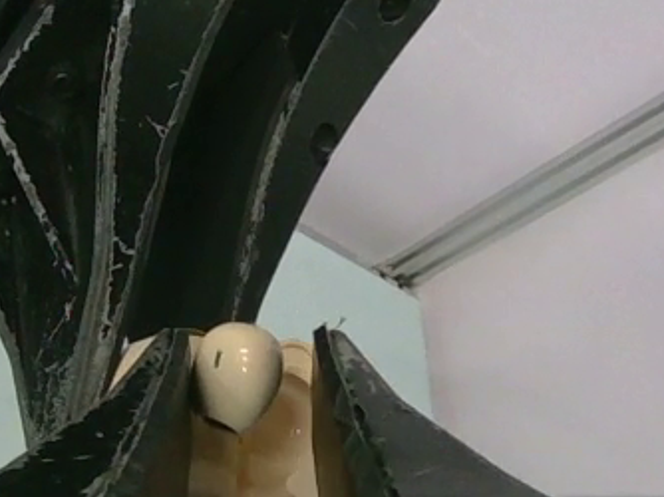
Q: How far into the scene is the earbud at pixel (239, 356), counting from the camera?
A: The earbud at pixel (239, 356) sits about 13.7 centimetres away.
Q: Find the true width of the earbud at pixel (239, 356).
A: The earbud at pixel (239, 356): about 1.5 centimetres.
